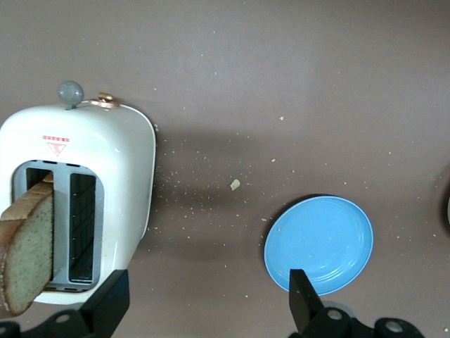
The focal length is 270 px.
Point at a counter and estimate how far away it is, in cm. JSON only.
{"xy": [281, 70], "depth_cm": 41.7}
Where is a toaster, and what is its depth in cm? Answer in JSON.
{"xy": [112, 169], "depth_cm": 27.4}
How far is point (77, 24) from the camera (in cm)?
37.7
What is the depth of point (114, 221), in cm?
28.8
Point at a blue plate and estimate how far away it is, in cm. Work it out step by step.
Location: (320, 243)
Edge pixels: (266, 237), (371, 252)
Apparent size = √((371 - 266)² + (252 - 237)²) = 106 px
Real size ≈ 19.5 cm
Depth = focal length × real size / apparent size = 270 × 19.5 / 106 = 49.7 cm
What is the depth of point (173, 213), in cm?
46.2
